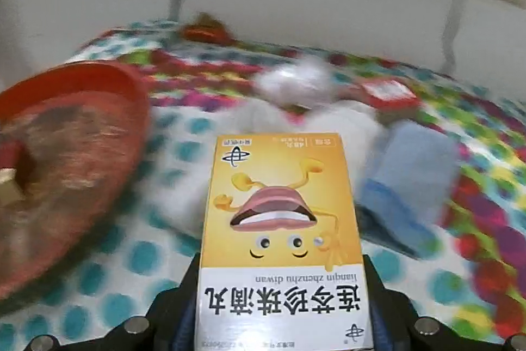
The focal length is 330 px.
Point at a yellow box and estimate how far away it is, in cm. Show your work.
Location: (282, 277)
Opposite edges: (202, 250), (361, 247)
Size in pixels = √((361 − 202)² + (250 − 247)²) = 159 px
Actual size ≈ 5.0 cm
Depth = focal length × actual size / size in pixels = 330 × 5.0 / 159 = 10.4 cm
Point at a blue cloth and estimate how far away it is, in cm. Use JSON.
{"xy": [406, 189], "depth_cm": 19.6}
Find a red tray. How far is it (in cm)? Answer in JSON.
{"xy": [79, 117], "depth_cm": 32.2}
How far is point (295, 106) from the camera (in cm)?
30.8
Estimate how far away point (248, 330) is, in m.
0.086
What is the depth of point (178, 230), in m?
0.219
